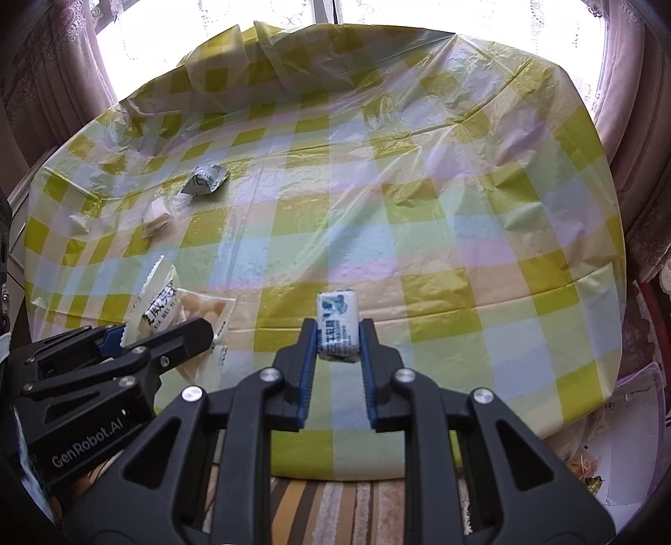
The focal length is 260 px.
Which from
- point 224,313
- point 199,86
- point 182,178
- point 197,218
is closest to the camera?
point 224,313

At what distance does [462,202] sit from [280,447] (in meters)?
0.26

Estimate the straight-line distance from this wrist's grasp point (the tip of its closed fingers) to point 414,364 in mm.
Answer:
65

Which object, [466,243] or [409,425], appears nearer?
[409,425]

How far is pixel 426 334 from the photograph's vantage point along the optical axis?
0.17 meters

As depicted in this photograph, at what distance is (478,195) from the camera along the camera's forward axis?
0.774ft

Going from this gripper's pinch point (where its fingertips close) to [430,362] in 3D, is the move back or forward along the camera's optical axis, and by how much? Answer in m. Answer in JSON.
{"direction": "forward", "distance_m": 0.027}

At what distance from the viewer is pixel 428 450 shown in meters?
0.05

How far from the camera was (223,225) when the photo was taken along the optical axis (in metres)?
0.26

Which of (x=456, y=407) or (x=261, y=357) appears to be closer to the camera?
(x=456, y=407)

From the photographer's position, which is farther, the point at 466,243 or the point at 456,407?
the point at 466,243

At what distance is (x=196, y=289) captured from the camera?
8.34 inches

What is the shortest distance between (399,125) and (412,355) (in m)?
0.31

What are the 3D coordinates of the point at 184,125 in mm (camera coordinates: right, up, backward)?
(-341, 298, -433)

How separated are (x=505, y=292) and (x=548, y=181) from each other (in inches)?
5.24

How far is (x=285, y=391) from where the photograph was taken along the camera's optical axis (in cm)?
7.4

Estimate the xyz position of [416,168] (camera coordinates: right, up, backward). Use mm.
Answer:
(87, 105, -269)

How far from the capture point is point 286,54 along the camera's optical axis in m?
0.39

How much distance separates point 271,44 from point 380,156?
0.37 meters

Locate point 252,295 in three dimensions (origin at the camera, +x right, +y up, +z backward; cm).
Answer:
(-7.2, -2.8, -20.2)

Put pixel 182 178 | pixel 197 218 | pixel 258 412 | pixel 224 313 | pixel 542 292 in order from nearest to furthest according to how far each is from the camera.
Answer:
pixel 258 412 < pixel 224 313 < pixel 542 292 < pixel 197 218 < pixel 182 178

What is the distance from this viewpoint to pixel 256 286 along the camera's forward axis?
0.679 feet

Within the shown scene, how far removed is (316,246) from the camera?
0.736 feet

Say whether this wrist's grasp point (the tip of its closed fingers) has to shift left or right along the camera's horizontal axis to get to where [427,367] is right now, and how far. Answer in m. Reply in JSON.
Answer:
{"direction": "right", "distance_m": 0.057}

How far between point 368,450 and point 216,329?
0.382 feet

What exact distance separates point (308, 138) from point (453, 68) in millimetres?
268

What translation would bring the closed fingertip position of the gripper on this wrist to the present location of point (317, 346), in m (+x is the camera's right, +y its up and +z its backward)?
(-0.011, 0.000, 0.021)
